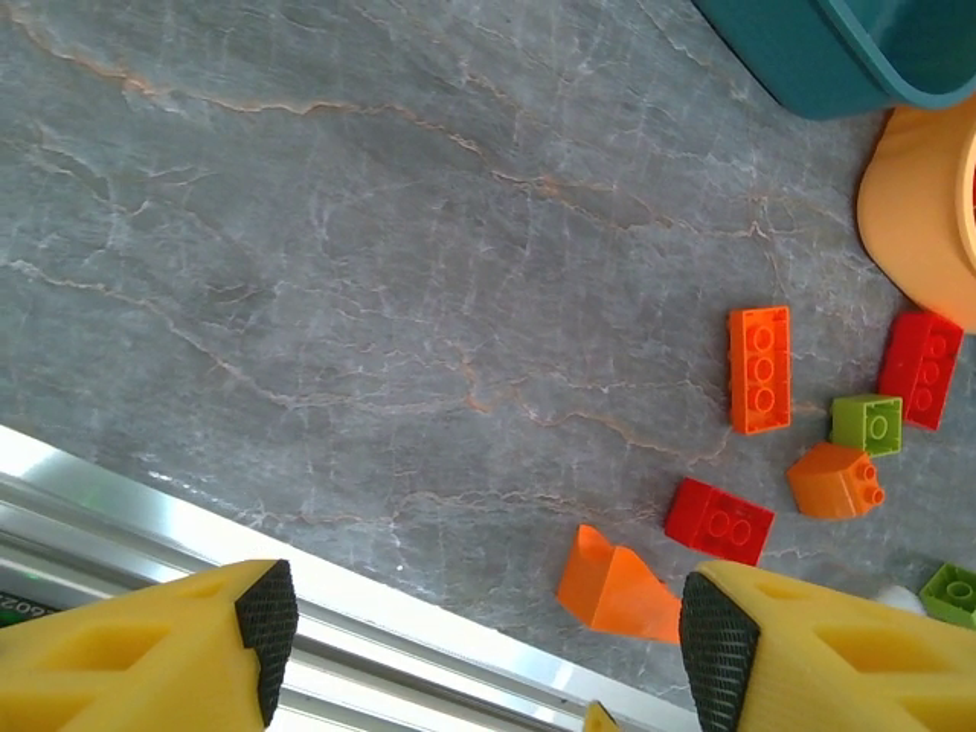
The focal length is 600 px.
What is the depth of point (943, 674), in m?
0.06
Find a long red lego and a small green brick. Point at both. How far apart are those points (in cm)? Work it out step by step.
Long red lego: pixel (757, 331), depth ≈ 30.3 cm
Small green brick: pixel (865, 418), depth ≈ 32.5 cm
Difference in the image plane ≈ 8.4 cm
Depth difference = 32.5 − 30.3 = 2.2 cm
Total distance = √(difference in the image plane² + depth difference²) = √(8.4² + 2.2²) = 8.7 cm
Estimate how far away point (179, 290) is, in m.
0.21
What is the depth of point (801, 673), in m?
0.06
